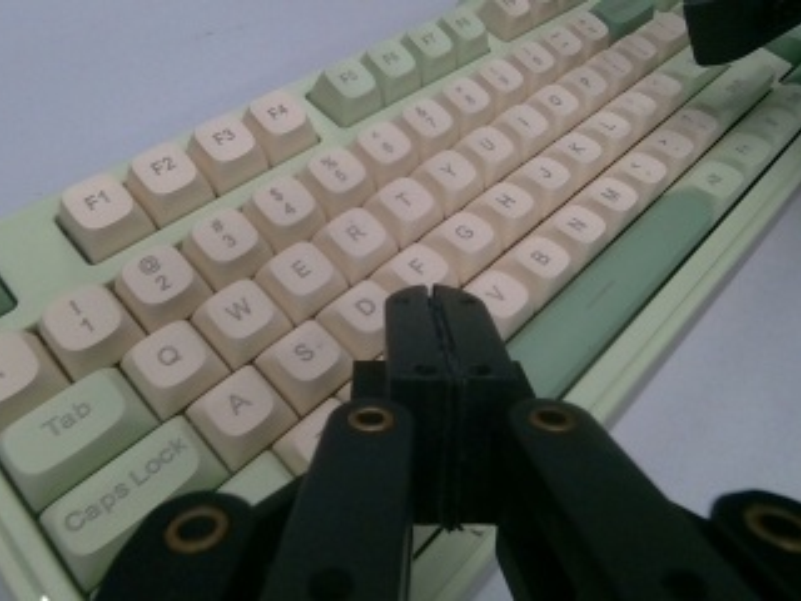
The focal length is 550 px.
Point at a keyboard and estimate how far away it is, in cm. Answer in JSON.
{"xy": [519, 159], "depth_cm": 17.5}
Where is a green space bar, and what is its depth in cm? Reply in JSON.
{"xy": [561, 339], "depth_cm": 13.5}
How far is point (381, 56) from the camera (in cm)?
18.1
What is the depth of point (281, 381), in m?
0.12
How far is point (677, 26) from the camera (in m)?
0.23
